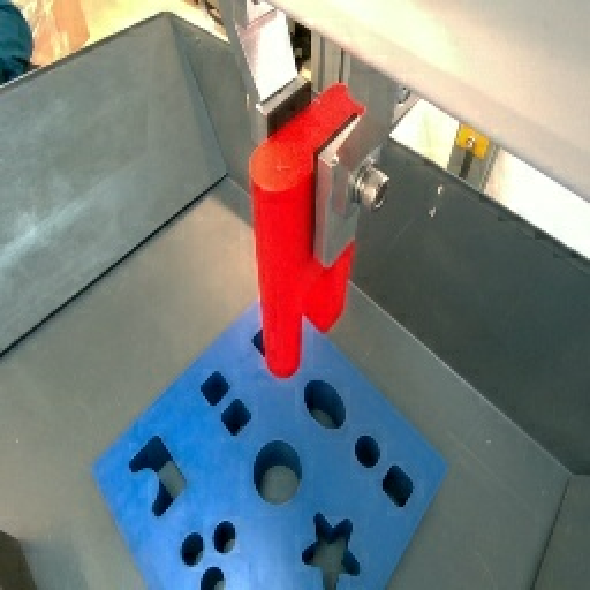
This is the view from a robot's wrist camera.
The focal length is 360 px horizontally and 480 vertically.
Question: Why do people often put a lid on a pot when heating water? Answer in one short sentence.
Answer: A lid keeps heat in, so the water boils faster.

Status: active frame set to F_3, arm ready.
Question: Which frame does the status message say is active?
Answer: Frame F_3

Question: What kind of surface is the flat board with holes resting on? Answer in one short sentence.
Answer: It is resting on the bottom of a dark grey bin with sloped sides.

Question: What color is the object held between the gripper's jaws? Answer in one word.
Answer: Red

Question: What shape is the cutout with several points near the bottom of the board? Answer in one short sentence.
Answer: The cutout is shaped like a star.

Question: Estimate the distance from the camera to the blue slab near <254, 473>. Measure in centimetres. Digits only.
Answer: 32

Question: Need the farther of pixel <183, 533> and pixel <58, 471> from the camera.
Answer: pixel <58, 471>

